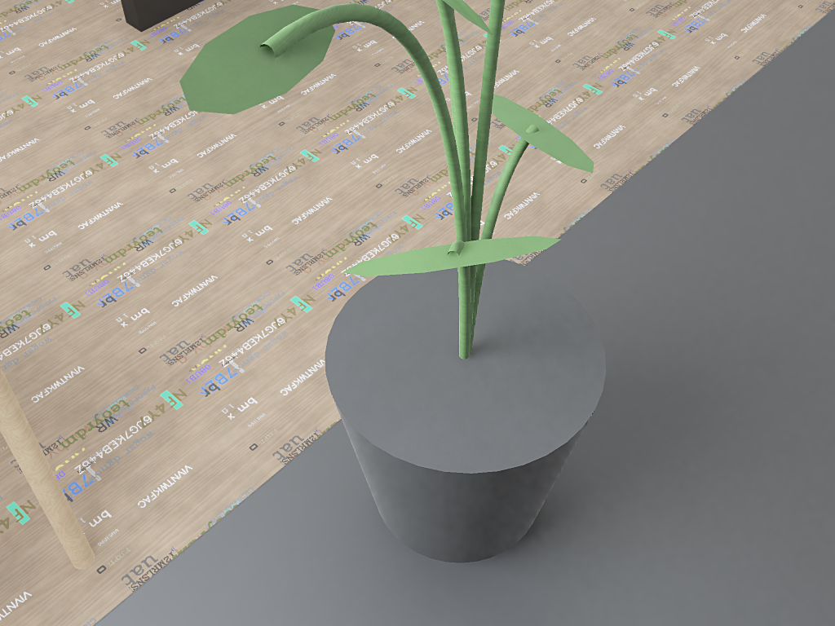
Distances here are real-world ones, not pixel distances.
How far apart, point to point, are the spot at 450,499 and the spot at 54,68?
Roughly 180.7 centimetres.
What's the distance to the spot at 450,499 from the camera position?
Around 40.1 centimetres.
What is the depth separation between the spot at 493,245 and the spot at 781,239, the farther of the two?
About 26.8 centimetres further away.
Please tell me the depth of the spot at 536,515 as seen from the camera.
Close to 47.2 centimetres.
